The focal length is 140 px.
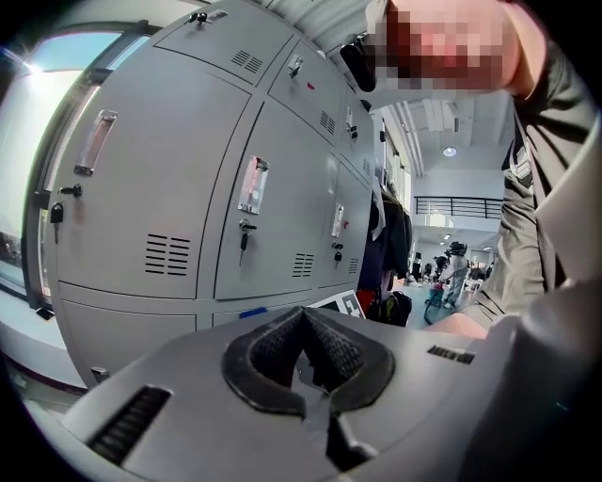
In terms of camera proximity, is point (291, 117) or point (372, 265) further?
point (372, 265)

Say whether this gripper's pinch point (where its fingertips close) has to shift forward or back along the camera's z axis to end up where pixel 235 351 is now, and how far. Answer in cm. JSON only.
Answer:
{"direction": "back", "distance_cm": 5.7}

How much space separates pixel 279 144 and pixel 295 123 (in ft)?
0.29

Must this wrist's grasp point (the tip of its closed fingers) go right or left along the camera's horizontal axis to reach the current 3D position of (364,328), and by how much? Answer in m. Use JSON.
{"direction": "right", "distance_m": 0.031}

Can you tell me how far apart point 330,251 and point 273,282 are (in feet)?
0.70

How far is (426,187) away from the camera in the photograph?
186.36 inches

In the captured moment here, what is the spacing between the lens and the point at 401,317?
1241 millimetres

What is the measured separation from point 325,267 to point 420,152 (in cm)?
654.8

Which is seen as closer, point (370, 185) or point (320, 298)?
point (320, 298)

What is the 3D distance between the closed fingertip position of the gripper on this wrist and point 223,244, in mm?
190

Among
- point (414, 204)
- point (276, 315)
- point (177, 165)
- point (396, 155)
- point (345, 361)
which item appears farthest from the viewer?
point (414, 204)

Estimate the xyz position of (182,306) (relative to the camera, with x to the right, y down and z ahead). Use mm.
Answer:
(-202, 113, 185)

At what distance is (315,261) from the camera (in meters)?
0.40

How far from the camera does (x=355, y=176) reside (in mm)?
508

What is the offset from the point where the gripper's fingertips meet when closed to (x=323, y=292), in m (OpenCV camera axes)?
(0.063, 0.117, 0.330)

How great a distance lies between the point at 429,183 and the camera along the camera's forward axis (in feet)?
15.25

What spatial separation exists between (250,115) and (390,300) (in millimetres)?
1698

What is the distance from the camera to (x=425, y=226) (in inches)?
189.41

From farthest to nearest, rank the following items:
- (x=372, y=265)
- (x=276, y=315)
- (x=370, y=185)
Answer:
(x=372, y=265) > (x=370, y=185) > (x=276, y=315)

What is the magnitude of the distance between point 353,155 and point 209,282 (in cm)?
60.9

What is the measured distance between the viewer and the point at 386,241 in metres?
1.17

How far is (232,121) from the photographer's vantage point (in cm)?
20.5

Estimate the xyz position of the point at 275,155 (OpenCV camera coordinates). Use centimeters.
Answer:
(-5.5, -17.9, 27.4)

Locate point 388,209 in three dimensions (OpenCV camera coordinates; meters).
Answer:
(0.839, -0.293, 1.234)

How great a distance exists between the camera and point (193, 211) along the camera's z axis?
0.629 feet

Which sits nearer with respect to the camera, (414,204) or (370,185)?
(370,185)

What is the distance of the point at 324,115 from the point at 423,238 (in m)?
6.73
